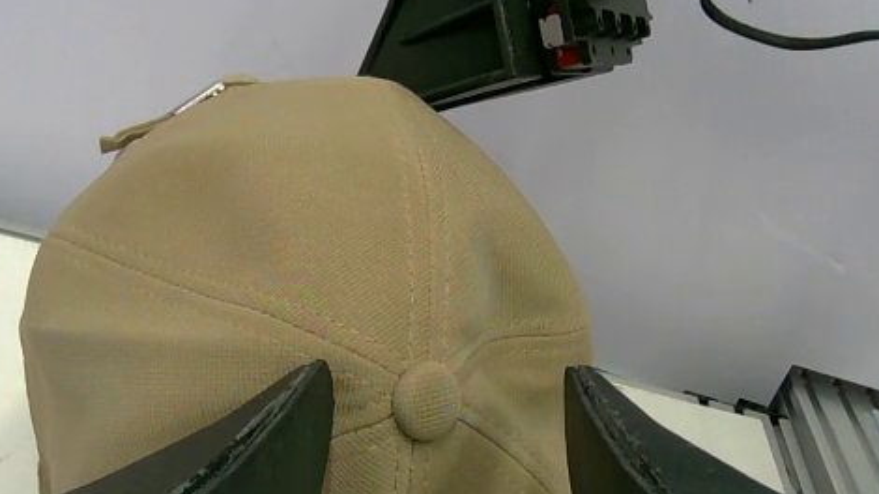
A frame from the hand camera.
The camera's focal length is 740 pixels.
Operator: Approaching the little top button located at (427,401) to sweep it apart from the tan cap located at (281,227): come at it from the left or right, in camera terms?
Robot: left
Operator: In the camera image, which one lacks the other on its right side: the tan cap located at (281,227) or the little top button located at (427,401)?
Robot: the little top button
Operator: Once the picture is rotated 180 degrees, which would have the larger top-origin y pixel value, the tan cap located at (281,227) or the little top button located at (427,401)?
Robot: the tan cap
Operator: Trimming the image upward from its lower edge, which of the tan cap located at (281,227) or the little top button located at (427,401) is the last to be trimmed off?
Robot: the tan cap
